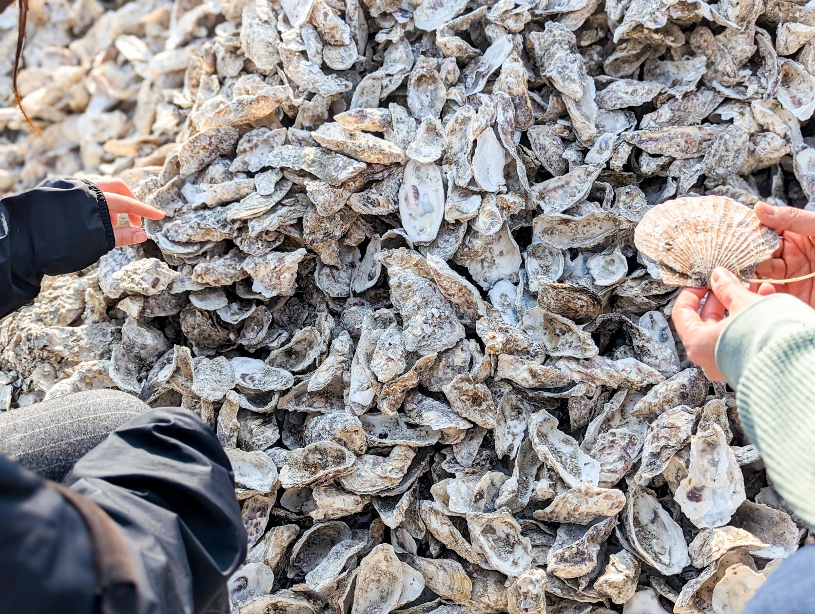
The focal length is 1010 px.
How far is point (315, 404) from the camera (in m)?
0.927
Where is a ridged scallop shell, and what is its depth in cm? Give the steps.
Pixel: (703, 240)
Endpoints: (634, 238), (779, 241)
Size in pixels = √((779 - 634)² + (241 - 238)²) = 145 px
Physical size ≈ 11.3 cm
Depth = focal length × physical size / size in pixels = 1010 × 11.3 / 145 = 78.7 cm
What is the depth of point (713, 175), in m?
0.965
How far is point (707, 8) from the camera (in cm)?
97.9
